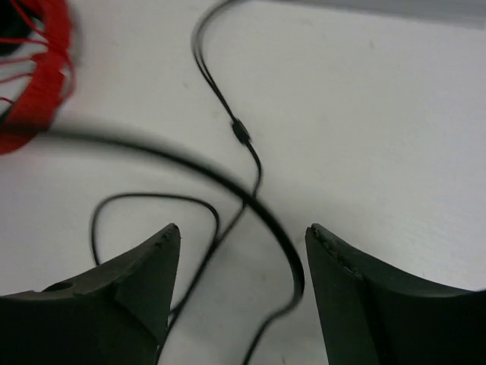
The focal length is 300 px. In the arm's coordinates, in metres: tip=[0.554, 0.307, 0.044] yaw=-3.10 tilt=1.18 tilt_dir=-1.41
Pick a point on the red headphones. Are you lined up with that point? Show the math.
Red headphones: at (34, 108)
Spot straight below the gripper: (267, 245)
Offset right in the picture ~ -0.207 m
Offset up in the picture ~ 0.129 m
Picture right, in the arm's axes = (cos(yaw), sin(yaw)) = (cos(-3.10), sin(-3.10)) = (-0.999, -0.042)
Picture up, in the arm's axes = (-sin(yaw), cos(yaw)) = (0.042, -0.999)
Move = offset right * picture right + offset up * picture up = -0.207 * (-0.999, -0.042) + 0.129 * (0.042, -0.999) = (0.212, -0.120) m
New position = tip + move = (0.554, 0.307) + (0.212, -0.120) = (0.766, 0.187) m
Distance to move = sqrt(0.212**2 + (-0.120)**2) = 0.244 m
Lined up (within 0.02 m)? 0.244 >= 0.02, so no
